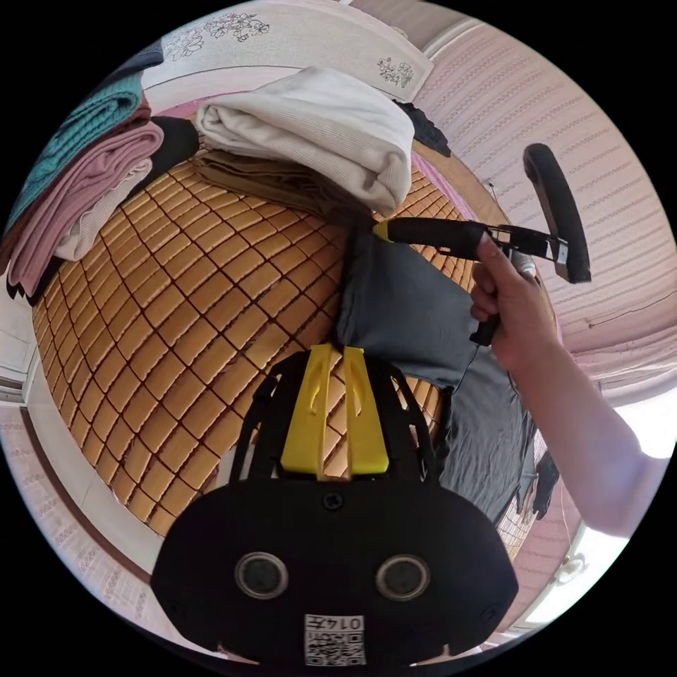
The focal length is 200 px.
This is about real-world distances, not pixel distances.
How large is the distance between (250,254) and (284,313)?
0.295ft

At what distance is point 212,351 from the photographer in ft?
0.59

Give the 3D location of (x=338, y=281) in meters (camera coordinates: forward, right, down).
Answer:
(0.265, -0.003, -0.086)

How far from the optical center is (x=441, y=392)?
316mm

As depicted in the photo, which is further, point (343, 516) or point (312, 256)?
point (312, 256)

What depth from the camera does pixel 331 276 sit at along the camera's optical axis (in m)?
0.26

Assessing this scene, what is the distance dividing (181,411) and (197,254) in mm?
179

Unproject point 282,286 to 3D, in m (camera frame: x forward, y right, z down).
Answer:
(0.228, -0.071, -0.069)

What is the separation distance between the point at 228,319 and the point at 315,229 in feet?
0.60

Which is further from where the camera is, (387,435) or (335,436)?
(335,436)

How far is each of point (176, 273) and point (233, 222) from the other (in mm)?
102

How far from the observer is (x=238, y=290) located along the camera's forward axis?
0.668 ft

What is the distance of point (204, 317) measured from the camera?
18.2 centimetres

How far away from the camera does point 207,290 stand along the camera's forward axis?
7.42 inches

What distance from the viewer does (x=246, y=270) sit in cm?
21.2

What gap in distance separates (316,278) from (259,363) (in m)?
0.13

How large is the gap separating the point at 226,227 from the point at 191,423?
239mm

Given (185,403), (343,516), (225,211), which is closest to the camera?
(343,516)

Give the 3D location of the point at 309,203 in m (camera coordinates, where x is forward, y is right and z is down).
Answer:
(0.256, -0.048, -0.214)

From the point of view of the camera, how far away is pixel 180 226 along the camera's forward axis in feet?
0.60

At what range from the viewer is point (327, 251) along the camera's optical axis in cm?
26.8

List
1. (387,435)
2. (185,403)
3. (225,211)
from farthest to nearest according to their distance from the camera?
1. (225,211)
2. (185,403)
3. (387,435)

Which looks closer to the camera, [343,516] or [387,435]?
[343,516]
